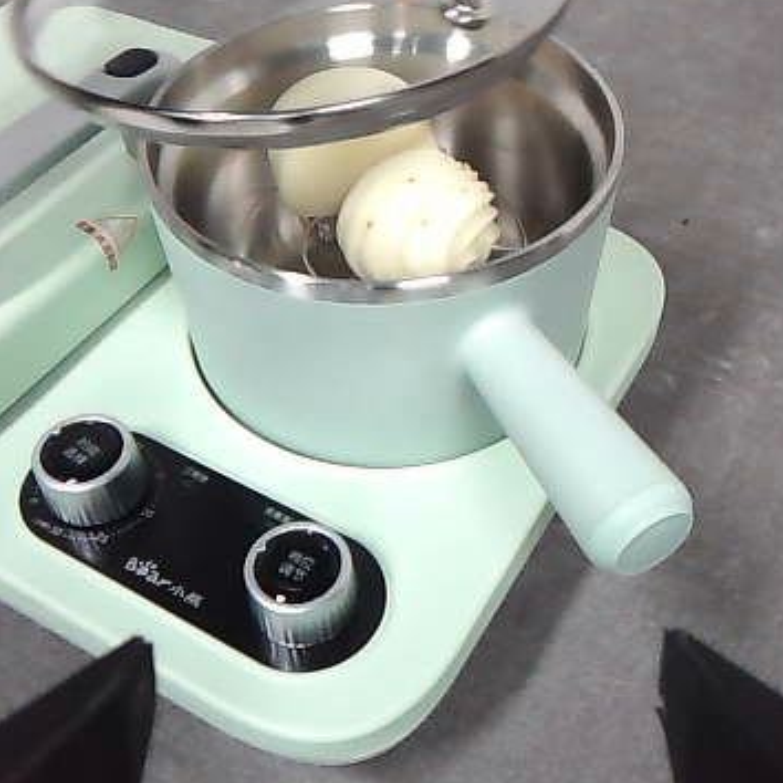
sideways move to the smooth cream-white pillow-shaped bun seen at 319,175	left by 0.03 metres
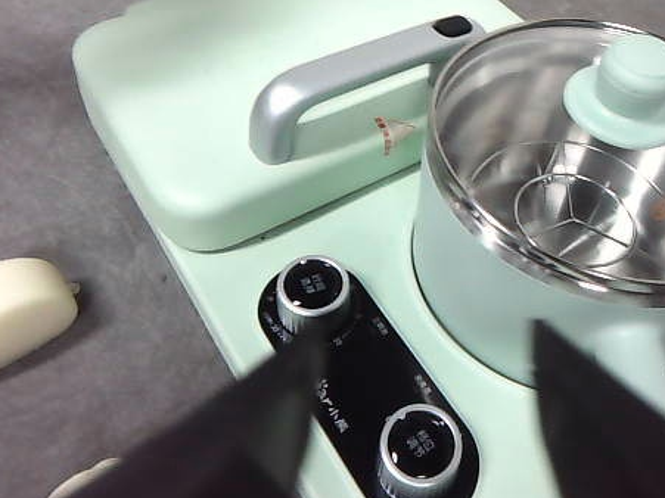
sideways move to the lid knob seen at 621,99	right by 0.07 metres
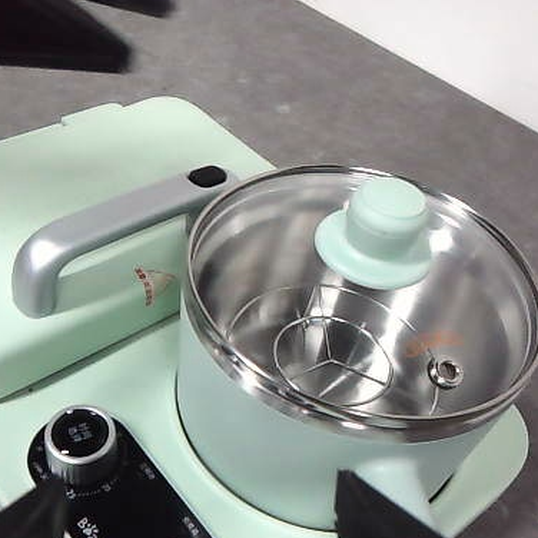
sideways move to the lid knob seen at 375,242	right by 0.07 metres
